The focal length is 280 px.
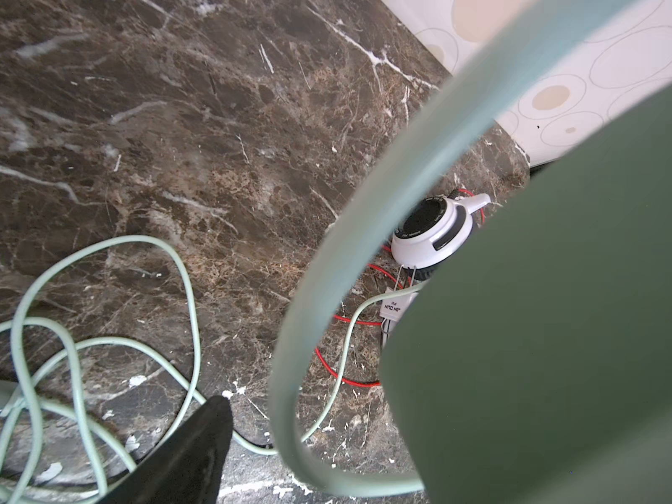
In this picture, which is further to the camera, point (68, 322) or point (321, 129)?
point (321, 129)

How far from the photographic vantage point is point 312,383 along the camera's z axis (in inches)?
11.12

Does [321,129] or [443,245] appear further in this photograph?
[321,129]

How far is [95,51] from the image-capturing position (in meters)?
0.212

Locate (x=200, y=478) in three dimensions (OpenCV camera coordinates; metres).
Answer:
(-0.036, 0.057, 0.078)

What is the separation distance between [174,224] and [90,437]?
0.138m

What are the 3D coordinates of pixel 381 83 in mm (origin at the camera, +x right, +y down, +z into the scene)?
(63, -214, 379)

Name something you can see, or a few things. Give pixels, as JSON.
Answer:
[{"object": "small white tag", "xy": [396, 310]}]

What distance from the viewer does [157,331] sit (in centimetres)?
21.7

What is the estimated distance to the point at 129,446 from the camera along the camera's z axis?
20.3 centimetres

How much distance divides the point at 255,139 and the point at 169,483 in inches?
10.13

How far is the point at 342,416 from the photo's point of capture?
0.298 m

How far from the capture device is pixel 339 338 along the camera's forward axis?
305 mm

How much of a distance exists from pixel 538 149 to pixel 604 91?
0.548ft

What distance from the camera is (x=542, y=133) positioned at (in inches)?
23.03

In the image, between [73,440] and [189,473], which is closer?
[189,473]

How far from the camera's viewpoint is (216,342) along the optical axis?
0.781 feet

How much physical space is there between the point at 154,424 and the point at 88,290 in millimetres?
99
